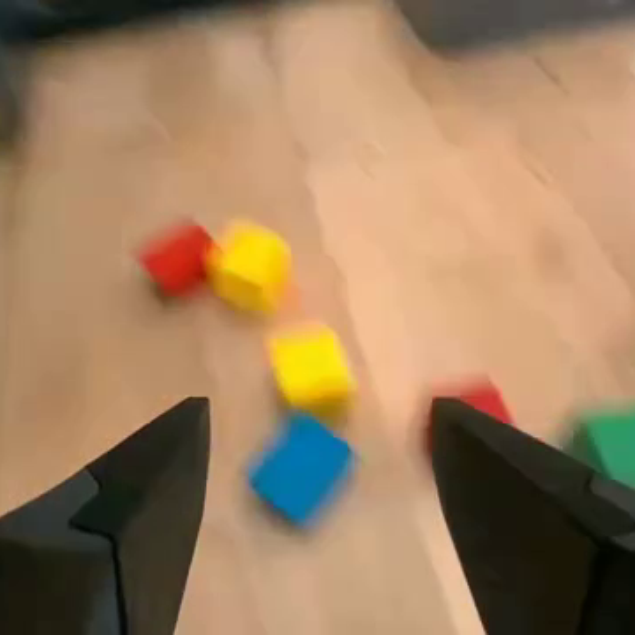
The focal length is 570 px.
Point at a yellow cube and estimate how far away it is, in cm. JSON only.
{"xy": [313, 367], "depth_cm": 24.9}
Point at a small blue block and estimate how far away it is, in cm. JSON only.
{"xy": [300, 468], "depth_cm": 23.3}
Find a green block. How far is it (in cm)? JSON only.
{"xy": [630, 440], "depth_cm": 21.6}
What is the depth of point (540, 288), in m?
0.294
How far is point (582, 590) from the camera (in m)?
0.062
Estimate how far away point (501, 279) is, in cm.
30.0
